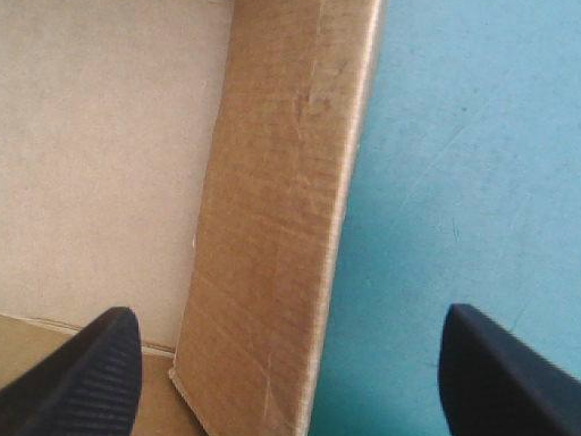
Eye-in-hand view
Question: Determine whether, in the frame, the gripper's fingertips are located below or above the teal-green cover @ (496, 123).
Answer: Below.

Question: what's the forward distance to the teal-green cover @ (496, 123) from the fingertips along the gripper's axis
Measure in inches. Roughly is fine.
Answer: ~6 in.

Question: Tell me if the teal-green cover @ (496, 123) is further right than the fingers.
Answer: Yep.

